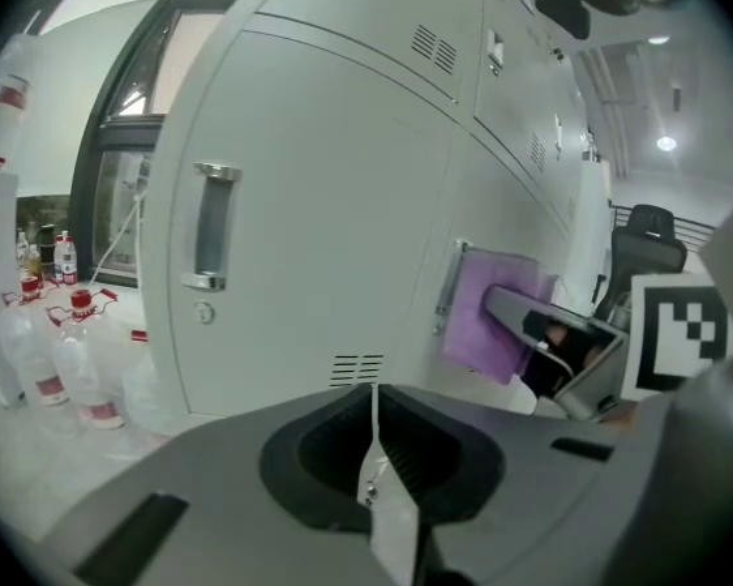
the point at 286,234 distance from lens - 0.169m
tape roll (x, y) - can't see any tape roll
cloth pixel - 474,333
